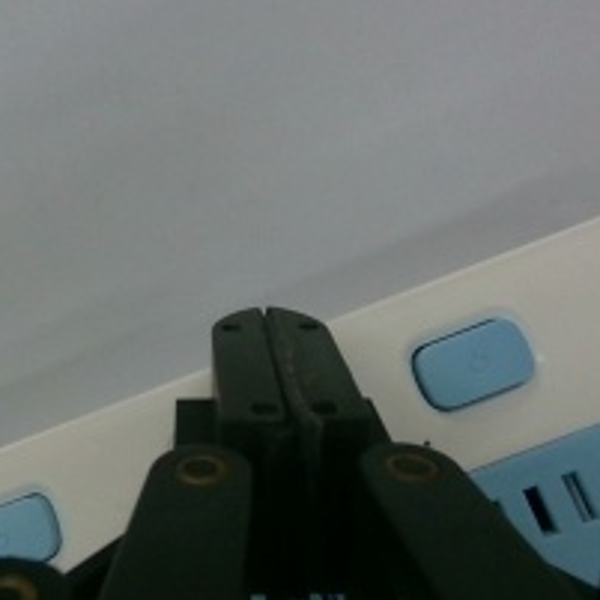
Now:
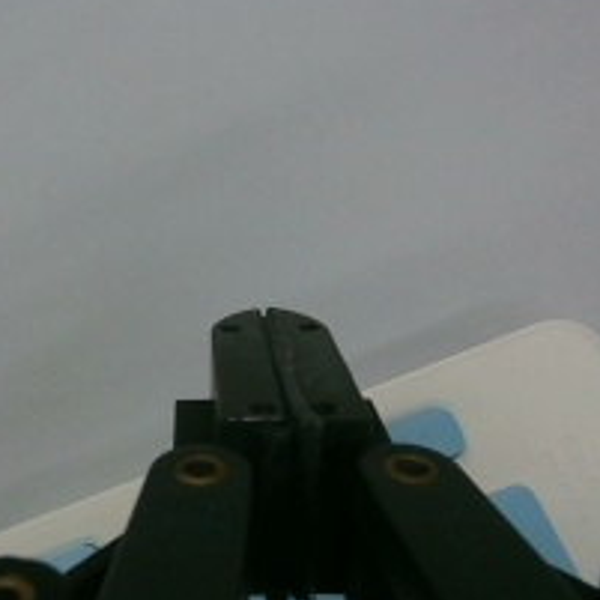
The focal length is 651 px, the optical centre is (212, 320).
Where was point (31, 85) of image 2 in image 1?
out of view
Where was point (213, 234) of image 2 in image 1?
[202, 84]
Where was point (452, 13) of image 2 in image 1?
out of view
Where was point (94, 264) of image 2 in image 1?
[51, 127]
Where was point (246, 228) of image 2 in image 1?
[245, 75]
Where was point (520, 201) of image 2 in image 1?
out of view
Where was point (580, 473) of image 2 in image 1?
out of view
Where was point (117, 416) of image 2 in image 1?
[84, 321]
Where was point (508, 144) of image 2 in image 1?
out of view
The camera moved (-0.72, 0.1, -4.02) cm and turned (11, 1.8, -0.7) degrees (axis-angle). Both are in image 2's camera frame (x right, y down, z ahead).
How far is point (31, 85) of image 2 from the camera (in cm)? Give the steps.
Match in image 1: out of view, so can't triangulate
Depth ≈ 23.9 cm
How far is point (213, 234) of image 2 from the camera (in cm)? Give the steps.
Match in image 1: (202, 84)
Lens distortion: small
Corrected for the turn = (202, 84) rotated by (-11, -1.8, 0.7) degrees = (184, 217)
Shift in x = 184 - 213 = -29 px
Pixels from centre = 184 - 212 = -28 px
Depth = (focal length · move right - pixels from centre · move ahead) / shift = (651 · (-0.72) - (-28) · (-4.02)) / (-29) = (-468.72 - 112.56) / (-29) = -581.28 / (-29) = 20.0 cm
